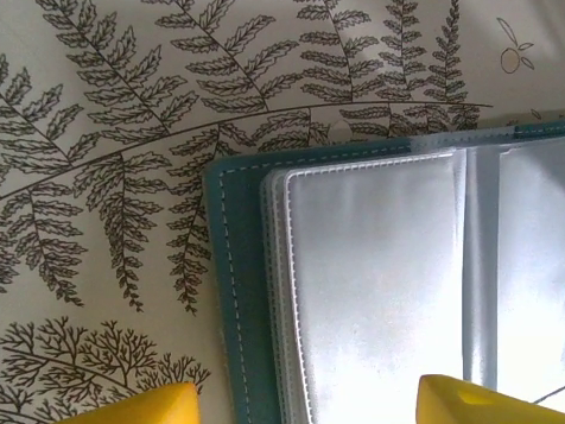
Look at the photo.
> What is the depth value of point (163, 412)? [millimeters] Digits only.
77
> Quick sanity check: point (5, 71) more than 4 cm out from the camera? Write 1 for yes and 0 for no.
1
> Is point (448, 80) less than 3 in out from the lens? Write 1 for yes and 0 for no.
0
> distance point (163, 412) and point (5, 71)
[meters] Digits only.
0.071
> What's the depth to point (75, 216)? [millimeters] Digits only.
100
